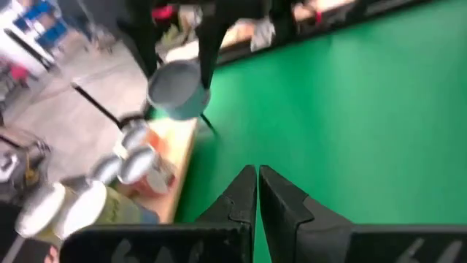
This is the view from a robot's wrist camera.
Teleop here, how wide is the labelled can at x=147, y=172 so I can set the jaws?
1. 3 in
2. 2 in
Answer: 1. 3 in
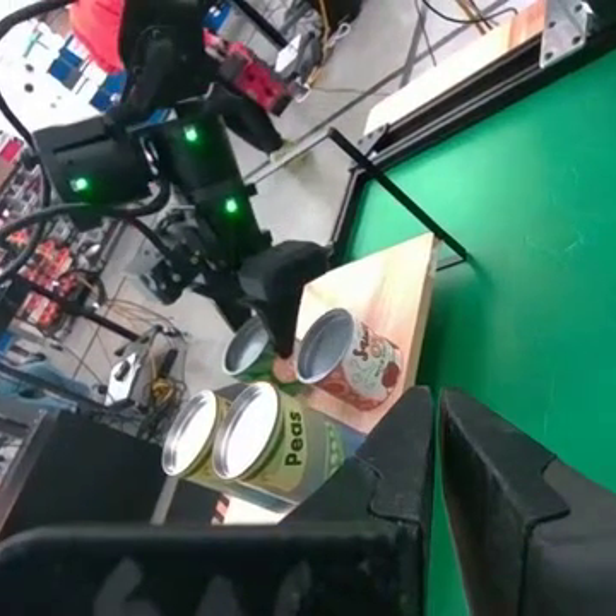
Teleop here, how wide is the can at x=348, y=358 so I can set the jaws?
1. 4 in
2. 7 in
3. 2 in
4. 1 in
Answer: 3. 2 in
